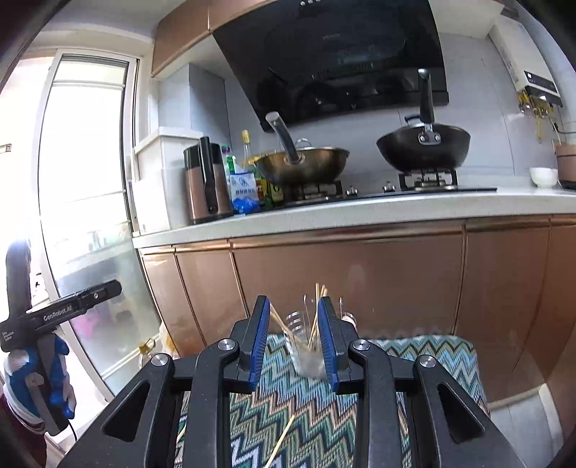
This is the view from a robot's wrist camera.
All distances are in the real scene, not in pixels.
From the point at (x=442, y=206) to the point at (x=450, y=329) it is 12.1 inches.
The point at (x=442, y=206) sits 14.2 inches from the camera.
The image puts the point at (x=421, y=156) at a depth of 20.1 inches.
The estimated depth of the point at (x=178, y=247) from the camera is 26.4 inches.
Measured from the camera, the closer of the point at (x=248, y=203) and the point at (x=450, y=329) is the point at (x=450, y=329).
From the lens, the point at (x=291, y=166) is about 25.3 inches away.
From the lens, the point at (x=431, y=249) is about 15.7 inches away.
Going straight from the point at (x=431, y=249) to the point at (x=421, y=156) covers 11.4 inches.
